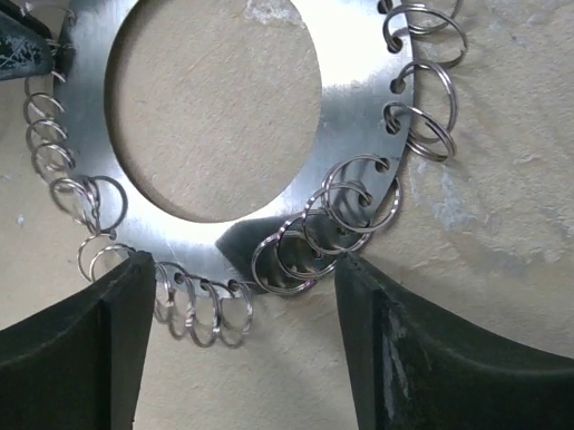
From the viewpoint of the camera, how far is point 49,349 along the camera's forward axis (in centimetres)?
7.2

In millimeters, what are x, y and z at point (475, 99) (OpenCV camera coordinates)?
(51, -31, 135)

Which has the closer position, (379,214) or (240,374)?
(379,214)

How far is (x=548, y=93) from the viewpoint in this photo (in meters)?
0.13

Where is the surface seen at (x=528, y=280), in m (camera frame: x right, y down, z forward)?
(0.065, 0.018, 0.135)

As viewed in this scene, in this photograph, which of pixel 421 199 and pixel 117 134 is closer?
pixel 421 199

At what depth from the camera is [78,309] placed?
3.65 inches

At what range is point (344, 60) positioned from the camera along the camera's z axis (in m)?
0.15

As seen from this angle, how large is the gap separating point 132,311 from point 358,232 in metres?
0.07

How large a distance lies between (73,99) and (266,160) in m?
0.09

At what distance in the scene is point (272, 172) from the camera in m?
0.16

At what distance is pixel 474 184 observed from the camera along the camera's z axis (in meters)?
0.14

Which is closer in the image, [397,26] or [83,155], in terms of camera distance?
[397,26]

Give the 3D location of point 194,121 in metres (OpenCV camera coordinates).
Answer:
(-0.033, -0.033, 0.171)

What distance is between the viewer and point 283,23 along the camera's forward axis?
15.4cm

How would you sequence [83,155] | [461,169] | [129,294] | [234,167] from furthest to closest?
[83,155] → [234,167] → [461,169] → [129,294]

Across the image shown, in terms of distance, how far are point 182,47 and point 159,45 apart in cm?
1.0

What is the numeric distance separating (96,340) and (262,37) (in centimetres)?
11.1

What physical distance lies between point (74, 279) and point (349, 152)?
132 millimetres

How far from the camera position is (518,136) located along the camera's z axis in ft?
0.43

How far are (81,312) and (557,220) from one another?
0.12m

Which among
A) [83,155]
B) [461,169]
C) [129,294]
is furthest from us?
[83,155]

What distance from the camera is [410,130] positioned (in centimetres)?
14.3
